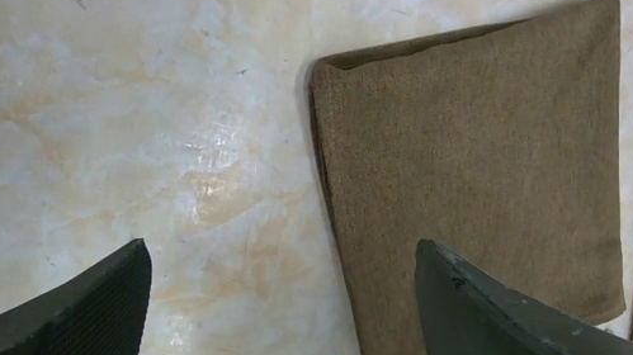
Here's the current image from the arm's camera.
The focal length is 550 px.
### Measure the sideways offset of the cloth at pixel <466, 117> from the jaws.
11.0 centimetres to the right.

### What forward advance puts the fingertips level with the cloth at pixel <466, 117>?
16.2 centimetres.

